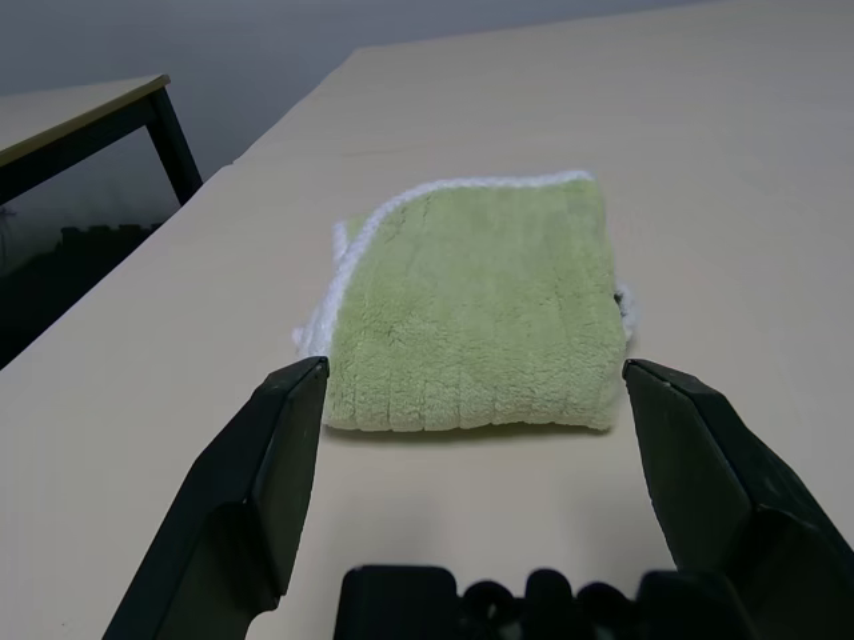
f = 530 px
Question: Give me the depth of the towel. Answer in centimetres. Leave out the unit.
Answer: 20.7

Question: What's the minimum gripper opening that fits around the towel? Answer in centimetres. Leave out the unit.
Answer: 13.2

